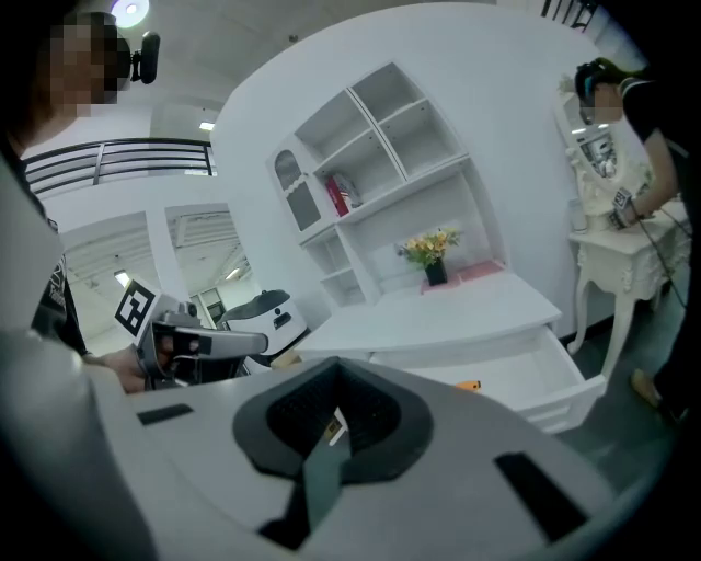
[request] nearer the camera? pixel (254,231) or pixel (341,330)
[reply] Pixel (341,330).
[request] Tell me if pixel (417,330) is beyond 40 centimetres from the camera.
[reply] Yep.
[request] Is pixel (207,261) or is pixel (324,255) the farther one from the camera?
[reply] Pixel (207,261).
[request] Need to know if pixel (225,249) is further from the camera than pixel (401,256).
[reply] Yep.
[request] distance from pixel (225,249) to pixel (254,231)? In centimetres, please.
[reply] Approximately 273 centimetres.
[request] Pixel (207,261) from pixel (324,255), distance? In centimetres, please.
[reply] Approximately 410 centimetres.
